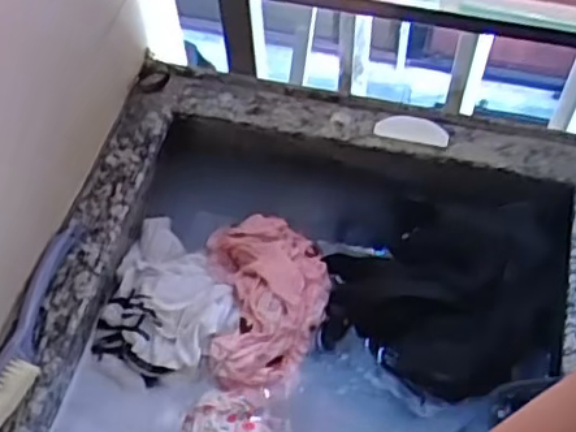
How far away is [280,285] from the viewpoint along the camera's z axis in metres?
0.87

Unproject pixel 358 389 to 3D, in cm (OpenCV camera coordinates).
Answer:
(7.7, 19.2, 84.2)

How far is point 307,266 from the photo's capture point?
901 mm

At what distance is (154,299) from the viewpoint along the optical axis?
85.3 cm

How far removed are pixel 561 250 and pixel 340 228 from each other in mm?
284

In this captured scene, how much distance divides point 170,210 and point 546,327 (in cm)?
52.8

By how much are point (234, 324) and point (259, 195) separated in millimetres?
234

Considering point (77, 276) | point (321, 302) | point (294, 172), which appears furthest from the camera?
point (294, 172)

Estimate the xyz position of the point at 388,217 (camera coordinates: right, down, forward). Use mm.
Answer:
(128, 2, 977)

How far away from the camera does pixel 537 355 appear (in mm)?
834

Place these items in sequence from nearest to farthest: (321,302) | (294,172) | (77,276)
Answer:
(77,276)
(321,302)
(294,172)

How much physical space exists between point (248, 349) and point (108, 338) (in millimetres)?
158

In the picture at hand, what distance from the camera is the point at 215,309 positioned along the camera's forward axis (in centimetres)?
87.6

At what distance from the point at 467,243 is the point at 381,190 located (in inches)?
6.30

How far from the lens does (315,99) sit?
922mm

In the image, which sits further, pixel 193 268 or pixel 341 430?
pixel 193 268

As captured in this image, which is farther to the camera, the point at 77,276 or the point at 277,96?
the point at 277,96

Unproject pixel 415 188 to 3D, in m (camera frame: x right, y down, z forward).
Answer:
(0.162, -0.036, 0.967)

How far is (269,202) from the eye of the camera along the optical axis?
1053 mm

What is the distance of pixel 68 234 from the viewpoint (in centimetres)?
81.9

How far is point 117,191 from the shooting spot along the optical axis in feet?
2.81

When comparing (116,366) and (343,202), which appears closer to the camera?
(116,366)

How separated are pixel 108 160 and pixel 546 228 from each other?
50.2 cm
